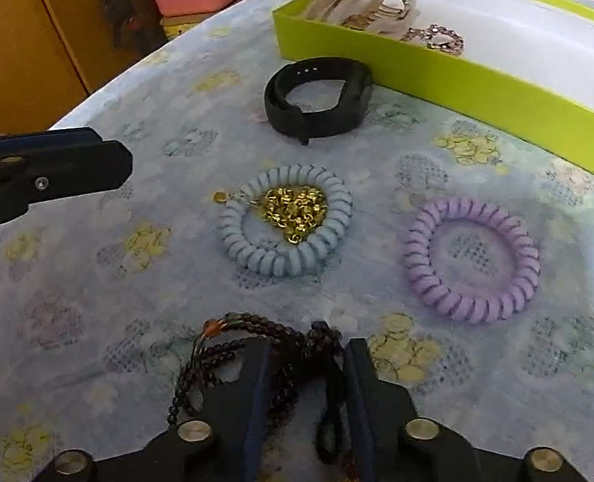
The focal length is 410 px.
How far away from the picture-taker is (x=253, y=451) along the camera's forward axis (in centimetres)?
7.6

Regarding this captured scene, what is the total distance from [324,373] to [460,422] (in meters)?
0.045

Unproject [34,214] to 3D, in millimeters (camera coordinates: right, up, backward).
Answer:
(-153, 16, -203)

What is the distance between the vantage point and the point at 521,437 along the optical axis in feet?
0.332

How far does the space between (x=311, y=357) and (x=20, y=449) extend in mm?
123

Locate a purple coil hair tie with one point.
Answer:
(470, 259)

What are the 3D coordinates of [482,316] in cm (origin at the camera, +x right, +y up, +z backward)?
(6.2, -2.5, -12.7)

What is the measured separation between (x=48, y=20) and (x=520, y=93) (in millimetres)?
817

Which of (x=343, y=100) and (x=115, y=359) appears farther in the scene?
(x=343, y=100)

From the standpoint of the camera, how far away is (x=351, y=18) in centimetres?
22.9

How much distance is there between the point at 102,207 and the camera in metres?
0.193

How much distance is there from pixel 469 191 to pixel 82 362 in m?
0.172

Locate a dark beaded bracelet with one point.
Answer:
(286,347)

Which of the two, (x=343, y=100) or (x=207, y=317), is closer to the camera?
(x=207, y=317)

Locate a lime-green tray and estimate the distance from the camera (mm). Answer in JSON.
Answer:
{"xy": [520, 96], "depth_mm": 159}

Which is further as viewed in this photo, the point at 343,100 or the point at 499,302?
the point at 343,100

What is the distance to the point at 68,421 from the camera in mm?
127

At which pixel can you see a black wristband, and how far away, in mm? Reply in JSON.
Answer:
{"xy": [317, 96], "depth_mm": 217}

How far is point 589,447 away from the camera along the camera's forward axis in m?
0.093

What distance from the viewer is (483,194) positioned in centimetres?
15.9

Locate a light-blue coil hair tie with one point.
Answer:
(287, 220)

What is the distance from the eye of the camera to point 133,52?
2.663ft
